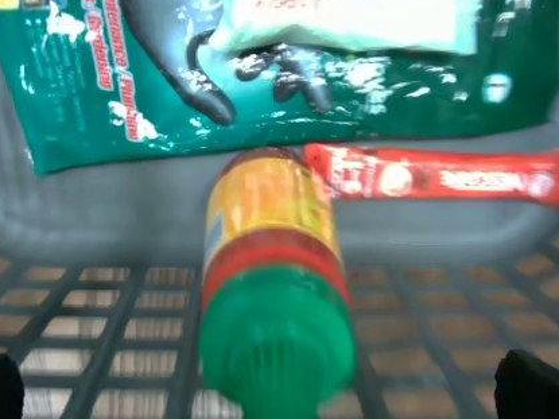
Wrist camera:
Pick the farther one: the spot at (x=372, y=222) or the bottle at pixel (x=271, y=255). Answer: The spot at (x=372, y=222)
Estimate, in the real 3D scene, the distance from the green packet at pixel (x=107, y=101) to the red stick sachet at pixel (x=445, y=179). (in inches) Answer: 7.2 in
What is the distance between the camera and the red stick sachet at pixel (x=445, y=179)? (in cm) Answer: 24.3 cm
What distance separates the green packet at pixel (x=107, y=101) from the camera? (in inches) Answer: 8.6 in
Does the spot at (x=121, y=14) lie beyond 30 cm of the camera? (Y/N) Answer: N
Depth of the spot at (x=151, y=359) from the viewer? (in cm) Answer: 17.8 cm
